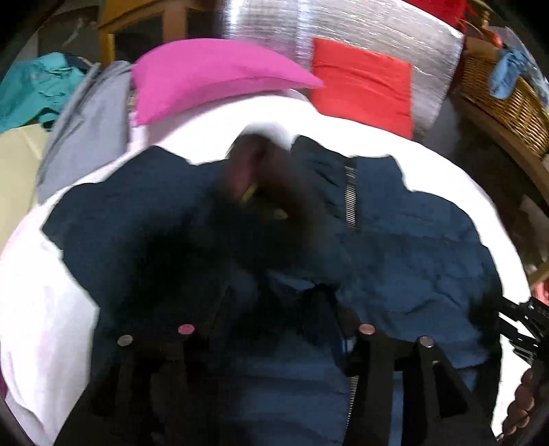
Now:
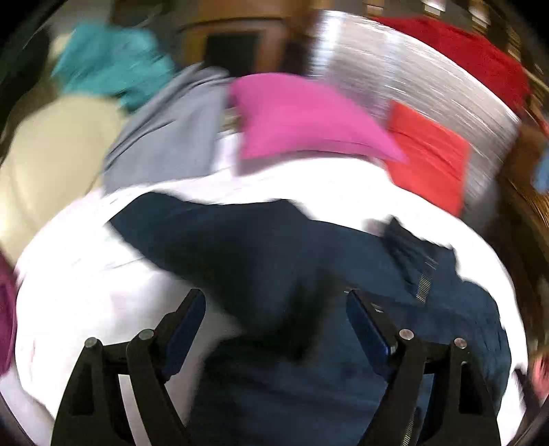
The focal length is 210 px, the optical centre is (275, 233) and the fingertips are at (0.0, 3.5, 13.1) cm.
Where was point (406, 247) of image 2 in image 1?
[313, 161]
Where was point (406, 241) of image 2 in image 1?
[311, 155]
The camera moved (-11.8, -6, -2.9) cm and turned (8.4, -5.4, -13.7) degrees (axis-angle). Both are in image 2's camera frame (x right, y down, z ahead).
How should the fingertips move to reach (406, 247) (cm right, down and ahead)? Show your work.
Same point in image 1: (313, 161)
Lens distortion: too large to triangulate
Depth ~ 29.0 cm
Right of the camera ~ 21.2 cm
Down from the camera ~ 2.2 cm
Offset = (right, down, depth) - fingertips = (21.2, 2.2, 29.0) - (0.0, 3.5, 13.1) = (21.2, -1.3, 15.9) cm
Would the fingertips close on that exact spot? no
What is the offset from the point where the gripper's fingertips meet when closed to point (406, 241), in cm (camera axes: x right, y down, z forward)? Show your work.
Same point in image 1: (311, 155)
Lens distortion: too large to triangulate
Depth ~ 29.2 cm
Right of the camera ~ 21.3 cm
Down from the camera ~ 1.3 cm
Offset = (right, down, depth) - fingertips = (21.3, 1.3, 29.2) - (0.0, 3.5, 13.1) = (21.3, -2.2, 16.1) cm
Would the fingertips close on that exact spot? no
